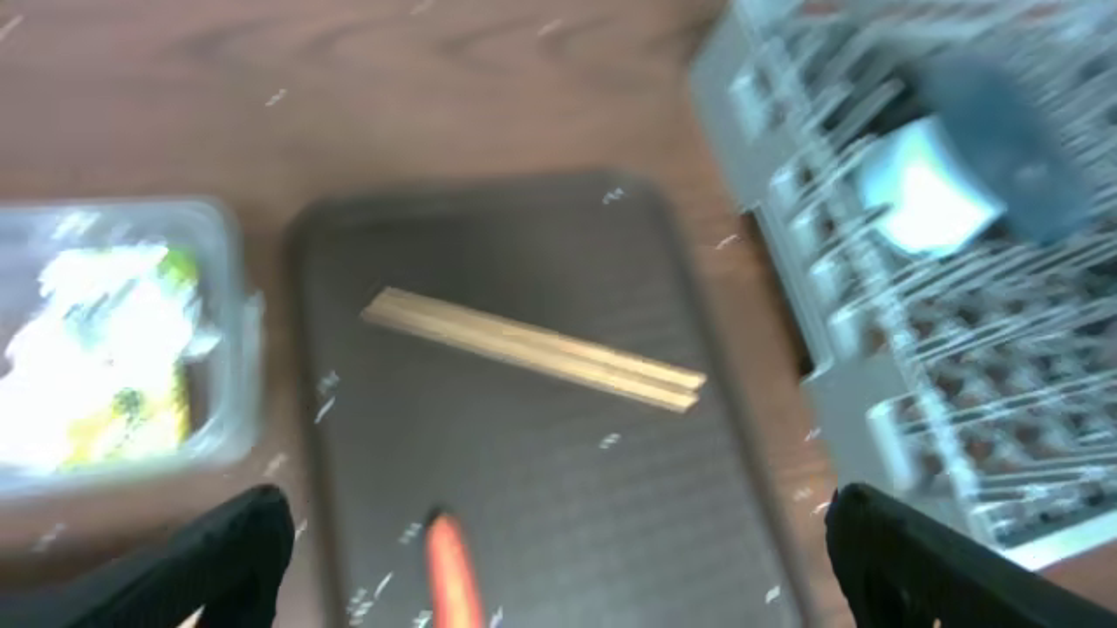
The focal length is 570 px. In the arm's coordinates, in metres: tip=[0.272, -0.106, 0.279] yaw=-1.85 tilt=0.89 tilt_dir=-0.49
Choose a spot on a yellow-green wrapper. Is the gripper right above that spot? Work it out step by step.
Yellow-green wrapper: pixel (150, 402)
Where the gripper would land: (448, 545)
Error right in the image: about -0.176 m
Error up in the image: about 0.074 m
Image right, in the arm's axes = (cos(yaw), sin(yaw)) = (cos(-1.85), sin(-1.85)) = (-0.276, -0.961)
Image up, in the arm's axes = (-sin(yaw), cos(yaw)) = (0.961, -0.276)
Move = error right * image right + error up * image up = -0.176 * (-0.276, -0.961) + 0.074 * (0.961, -0.276) = (0.120, 0.149) m
Target = tip + move = (0.272, -0.106) + (0.120, 0.149) = (0.392, 0.043) m
Distance to move = sqrt(0.120^2 + 0.149^2) = 0.191 m
Lined up (within 0.02 m)? 0.191 >= 0.02, so no
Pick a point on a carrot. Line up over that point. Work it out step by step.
Carrot: pixel (451, 576)
Where the gripper would land: (448, 545)
Error right in the image: about 0.003 m
Error up in the image: about -0.017 m
Image right, in the arm's axes = (cos(yaw), sin(yaw)) = (cos(-1.85), sin(-1.85)) = (-0.276, -0.961)
Image up, in the arm's axes = (-sin(yaw), cos(yaw)) = (0.961, -0.276)
Move = error right * image right + error up * image up = 0.003 * (-0.276, -0.961) + (-0.017) * (0.961, -0.276) = (-0.017, 0.002) m
Target = tip + move = (0.272, -0.106) + (-0.017, 0.002) = (0.255, -0.104) m
Distance to move = sqrt((-0.017)^2 + 0.002^2) = 0.017 m
Lined up to begin with (within 0.02 m)? 0.017 < 0.02, so yes
